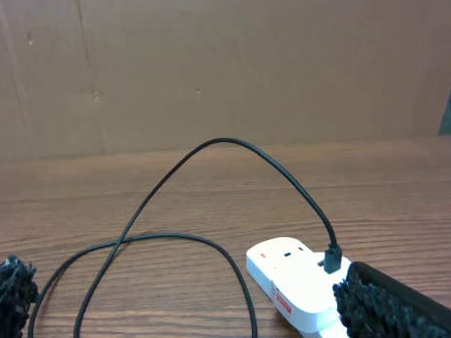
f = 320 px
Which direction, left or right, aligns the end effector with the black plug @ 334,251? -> right
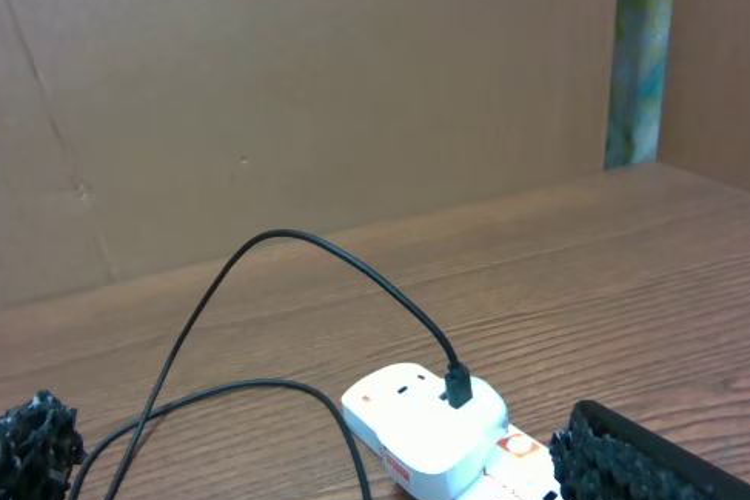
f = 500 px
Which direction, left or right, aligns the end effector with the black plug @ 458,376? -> right
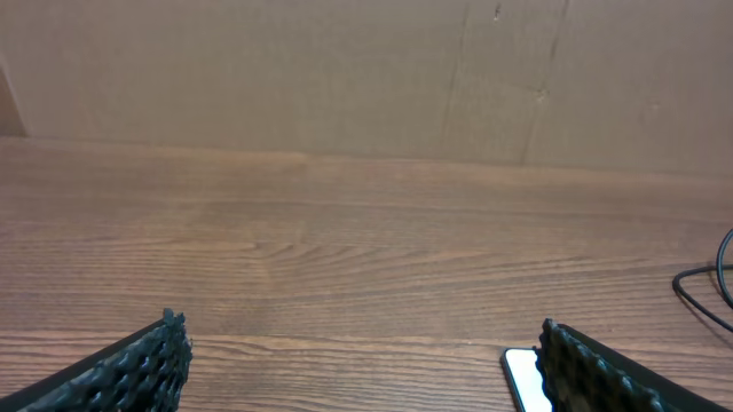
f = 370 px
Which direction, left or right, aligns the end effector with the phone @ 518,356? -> right
